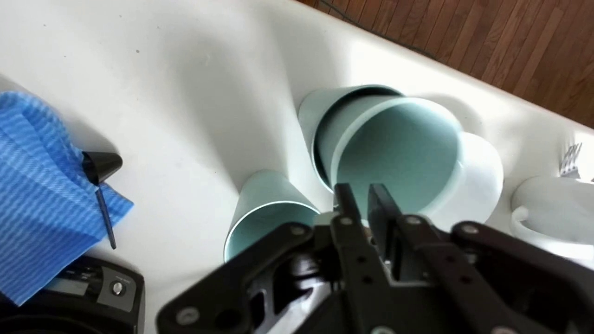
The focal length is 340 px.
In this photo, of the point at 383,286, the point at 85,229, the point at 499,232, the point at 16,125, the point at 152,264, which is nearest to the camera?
the point at 383,286

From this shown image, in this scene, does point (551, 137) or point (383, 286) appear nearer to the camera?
point (383, 286)

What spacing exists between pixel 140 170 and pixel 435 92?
1.095 ft

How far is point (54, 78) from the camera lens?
311 mm

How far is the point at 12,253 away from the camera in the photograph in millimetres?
333

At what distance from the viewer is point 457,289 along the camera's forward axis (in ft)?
0.28

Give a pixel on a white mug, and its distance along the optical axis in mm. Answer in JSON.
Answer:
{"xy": [552, 211], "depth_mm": 396}

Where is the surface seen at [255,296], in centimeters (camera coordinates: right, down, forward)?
(-1.2, 3.6, 9.6)

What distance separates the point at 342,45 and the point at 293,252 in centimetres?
29.2

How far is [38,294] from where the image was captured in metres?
0.33

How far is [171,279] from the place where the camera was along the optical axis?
1.313ft

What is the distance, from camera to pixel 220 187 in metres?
0.38

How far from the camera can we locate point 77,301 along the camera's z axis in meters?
0.34

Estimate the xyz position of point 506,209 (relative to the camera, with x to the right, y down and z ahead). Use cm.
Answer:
(27.8, 5.4, 45.8)

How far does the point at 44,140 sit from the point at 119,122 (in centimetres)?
6.4

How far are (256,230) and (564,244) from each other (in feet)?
1.06

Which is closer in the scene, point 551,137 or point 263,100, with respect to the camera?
point 263,100

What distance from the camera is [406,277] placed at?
0.387 feet
